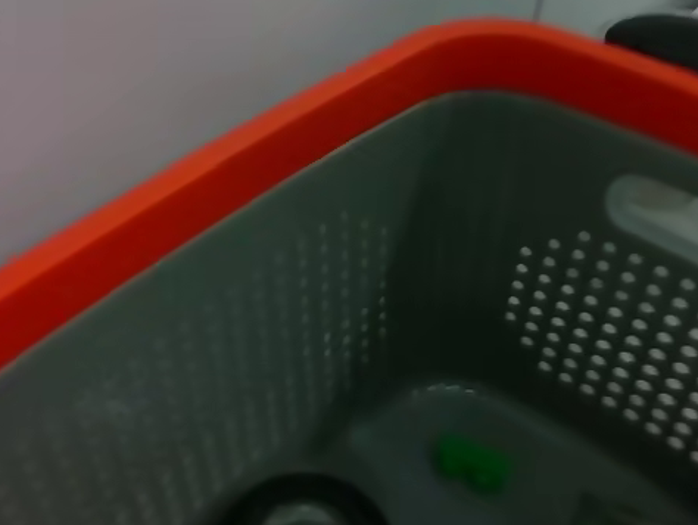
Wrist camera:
**Guess how far pixel 86,111 is from the lens.**
From where the picture was taken, pixel 86,111 is about 28.3 cm away.

**What's the extra depth of pixel 337,275 beyond pixel 9,369?**
Relative to pixel 9,369, pixel 337,275 is further back by 10.2 cm.

**Give me the range from the camera to pixel 689,183.**
The estimated depth of pixel 689,183 from the camera is 30.3 cm.

**Which one is farther, camera-wise: pixel 318,423 or pixel 2,238?**
Looking at pixel 318,423 and pixel 2,238, the one further back is pixel 318,423.

